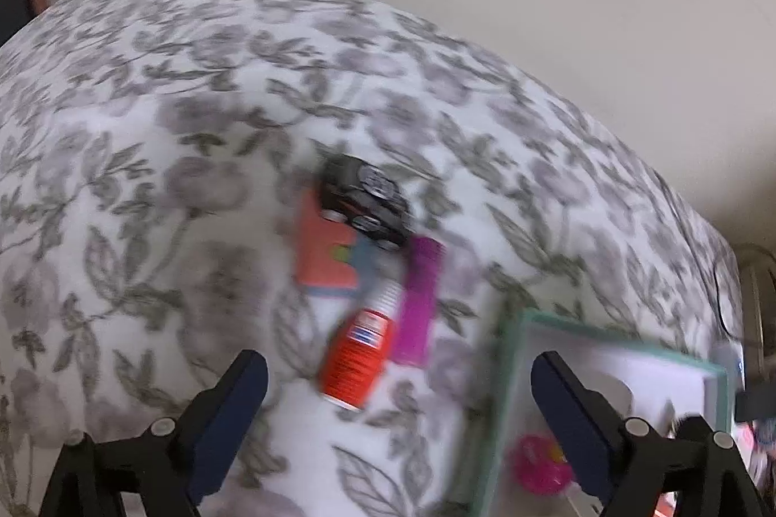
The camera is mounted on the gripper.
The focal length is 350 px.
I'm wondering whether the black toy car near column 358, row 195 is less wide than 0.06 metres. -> yes
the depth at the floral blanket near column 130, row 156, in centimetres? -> roughly 19.8 centimetres
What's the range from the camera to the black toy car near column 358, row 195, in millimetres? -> roughly 178 millimetres
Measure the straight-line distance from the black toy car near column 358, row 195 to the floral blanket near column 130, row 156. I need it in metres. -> roughly 0.186 metres
